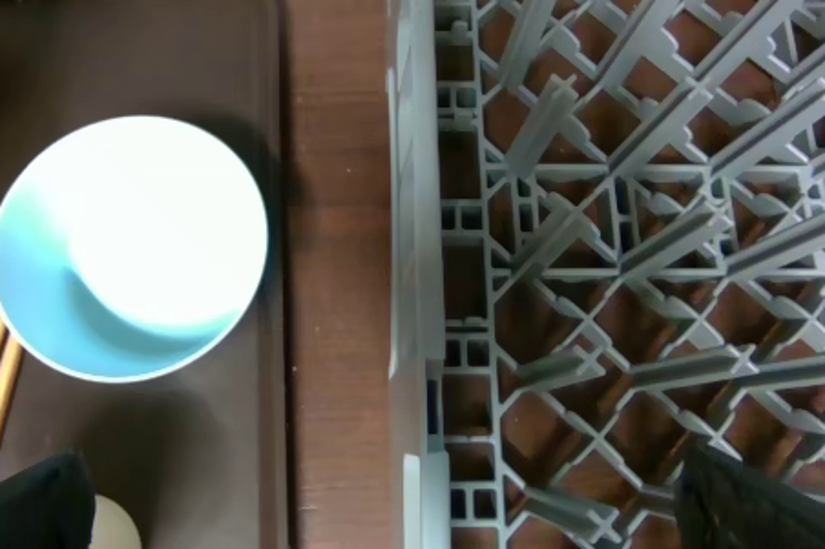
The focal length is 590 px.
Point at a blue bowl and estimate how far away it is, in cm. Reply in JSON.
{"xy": [119, 307], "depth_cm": 28.8}
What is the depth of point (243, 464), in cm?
27.4
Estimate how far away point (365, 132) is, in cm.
31.9
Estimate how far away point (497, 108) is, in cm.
31.2
